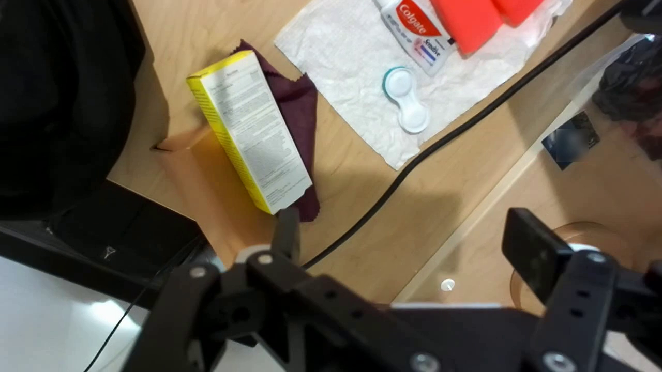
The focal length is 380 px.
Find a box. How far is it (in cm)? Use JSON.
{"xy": [228, 87], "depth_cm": 29.1}
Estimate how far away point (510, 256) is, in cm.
15.8
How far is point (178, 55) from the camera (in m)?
0.32
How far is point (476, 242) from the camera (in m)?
0.45
